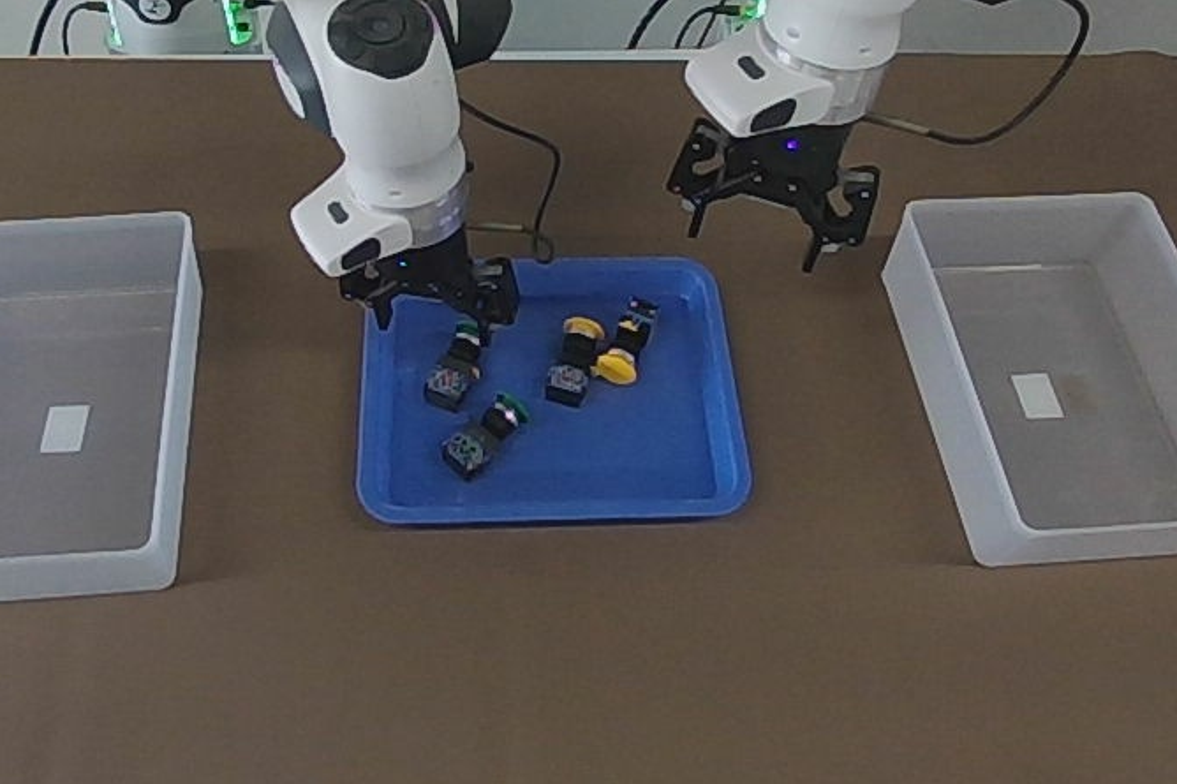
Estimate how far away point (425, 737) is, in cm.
81.6
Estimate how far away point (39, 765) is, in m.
0.799
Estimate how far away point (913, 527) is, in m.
0.921
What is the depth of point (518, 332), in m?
1.026
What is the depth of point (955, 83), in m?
1.226
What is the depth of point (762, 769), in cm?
80.7
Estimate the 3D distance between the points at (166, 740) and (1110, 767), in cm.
71.1
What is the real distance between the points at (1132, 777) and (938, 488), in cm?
24.8
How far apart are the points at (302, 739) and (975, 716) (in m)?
0.514
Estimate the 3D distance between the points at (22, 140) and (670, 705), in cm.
86.2
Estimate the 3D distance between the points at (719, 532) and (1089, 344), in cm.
41.9
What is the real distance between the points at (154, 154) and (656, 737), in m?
0.756
